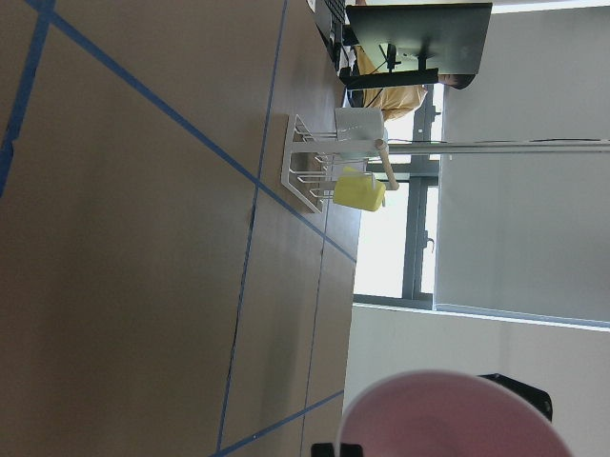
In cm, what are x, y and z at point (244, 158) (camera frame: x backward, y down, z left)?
(-64.4, -10.6, 8.9)

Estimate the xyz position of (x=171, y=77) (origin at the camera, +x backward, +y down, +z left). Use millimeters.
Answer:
(-472, -164, 143)

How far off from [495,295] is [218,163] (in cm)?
219.0

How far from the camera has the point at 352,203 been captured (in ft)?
2.69

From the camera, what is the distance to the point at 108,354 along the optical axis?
1.327 ft

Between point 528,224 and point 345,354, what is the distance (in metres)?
1.57

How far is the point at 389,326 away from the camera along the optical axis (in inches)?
100.16

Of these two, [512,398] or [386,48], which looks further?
[386,48]

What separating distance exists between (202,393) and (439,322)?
2.11m

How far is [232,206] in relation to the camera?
61.4 centimetres

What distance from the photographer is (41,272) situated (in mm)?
334

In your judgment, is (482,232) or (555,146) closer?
(555,146)

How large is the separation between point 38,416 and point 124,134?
0.805ft

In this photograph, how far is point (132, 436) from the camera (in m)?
0.44

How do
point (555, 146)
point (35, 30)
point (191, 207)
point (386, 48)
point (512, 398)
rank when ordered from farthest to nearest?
point (555, 146)
point (386, 48)
point (191, 207)
point (35, 30)
point (512, 398)

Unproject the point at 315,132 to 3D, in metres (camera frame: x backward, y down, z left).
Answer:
(-0.949, -0.211, -0.020)

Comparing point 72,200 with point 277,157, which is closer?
point 72,200

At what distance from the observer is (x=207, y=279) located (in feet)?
1.85

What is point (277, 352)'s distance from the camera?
31.78 inches

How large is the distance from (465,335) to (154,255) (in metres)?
2.25

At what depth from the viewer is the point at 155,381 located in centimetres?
47.4

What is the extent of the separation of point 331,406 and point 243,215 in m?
0.76

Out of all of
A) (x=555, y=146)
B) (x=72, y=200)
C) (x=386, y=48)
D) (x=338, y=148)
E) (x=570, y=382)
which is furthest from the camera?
(x=570, y=382)
